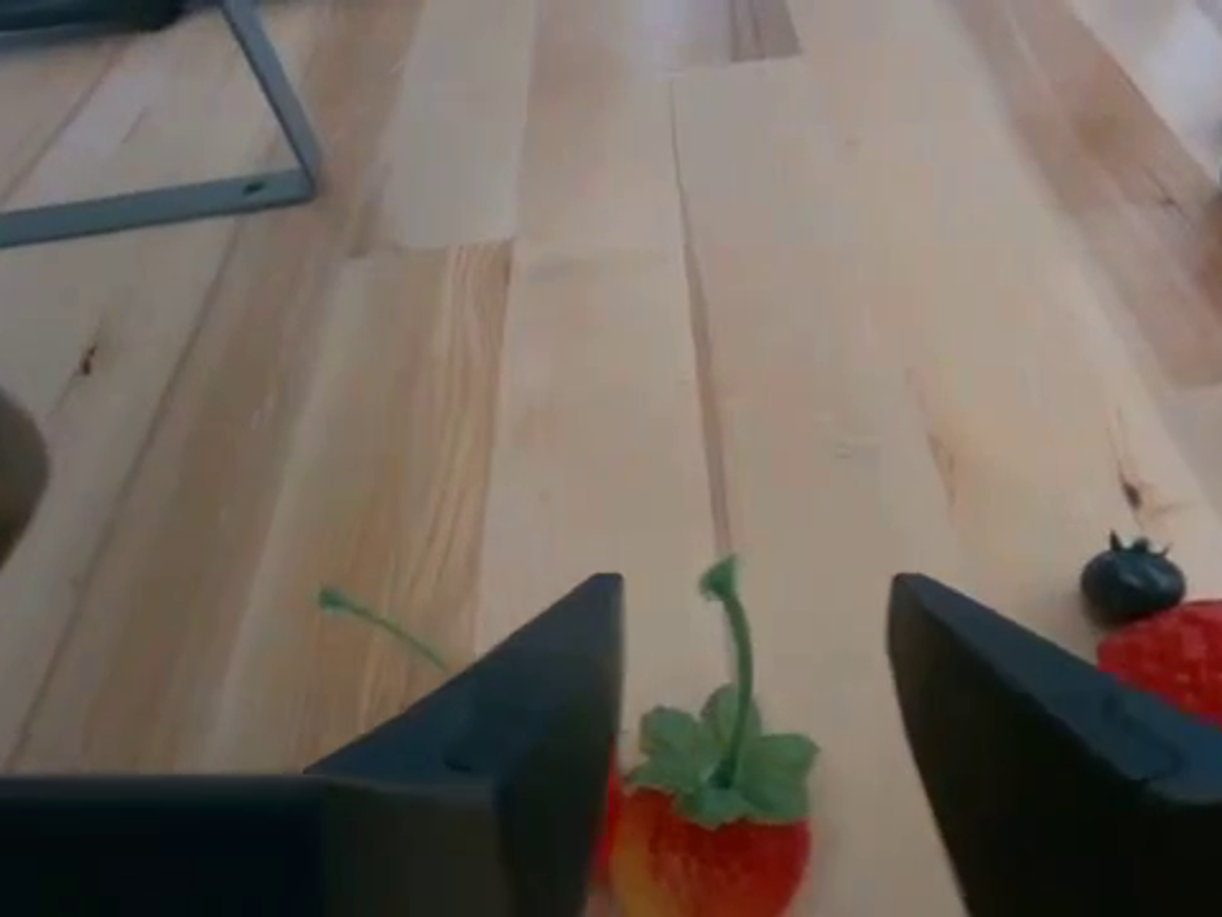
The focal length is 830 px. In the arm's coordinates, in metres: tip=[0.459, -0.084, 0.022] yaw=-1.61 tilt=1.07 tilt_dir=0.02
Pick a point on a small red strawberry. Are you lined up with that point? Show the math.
Small red strawberry: at (703, 829)
Going straight down, the gripper lands at: (777, 707)
Offset right in the image ≈ -0.010 m
Offset up in the image ≈ -0.022 m
Image right, in the arm's axes = (cos(yaw), sin(yaw)) = (cos(-1.61), sin(-1.61)) = (-0.039, -0.999)
Image up, in the arm's axes = (-sin(yaw), cos(yaw)) = (0.999, -0.039)
Move = offset right * image right + offset up * image up = -0.010 * (-0.039, -0.999) + (-0.022) * (0.999, -0.039) = (-0.022, 0.011) m
New position = tip + move = (0.459, -0.084) + (-0.022, 0.011) = (0.437, -0.073) m
Distance to move = sqrt((-0.022)^2 + 0.011^2) = 0.025 m
Lined up (within 0.02 m)? 0.025 >= 0.02, so no
